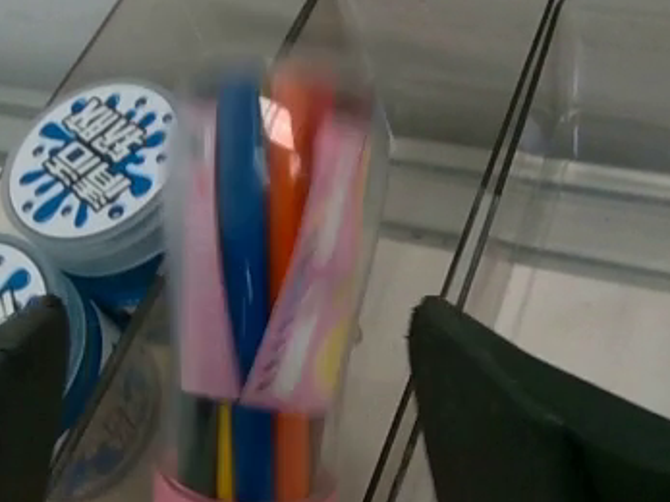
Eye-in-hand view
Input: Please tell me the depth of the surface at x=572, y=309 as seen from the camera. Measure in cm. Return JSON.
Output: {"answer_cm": 25.2}
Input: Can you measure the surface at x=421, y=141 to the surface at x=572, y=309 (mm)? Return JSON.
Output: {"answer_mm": 93}
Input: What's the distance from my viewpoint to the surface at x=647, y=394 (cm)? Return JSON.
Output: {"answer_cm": 23.5}
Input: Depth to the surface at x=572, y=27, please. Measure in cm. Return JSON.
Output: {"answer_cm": 24.8}
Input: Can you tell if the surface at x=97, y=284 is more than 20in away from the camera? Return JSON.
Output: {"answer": false}
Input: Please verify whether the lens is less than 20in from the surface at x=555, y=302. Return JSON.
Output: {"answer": true}
